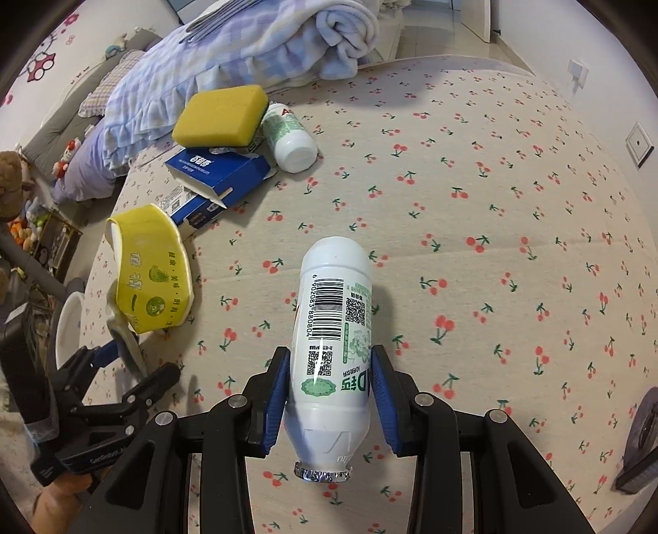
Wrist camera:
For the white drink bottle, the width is 3.5 cm.
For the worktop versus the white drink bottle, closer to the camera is the white drink bottle.
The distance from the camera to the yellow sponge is 17.0 cm.
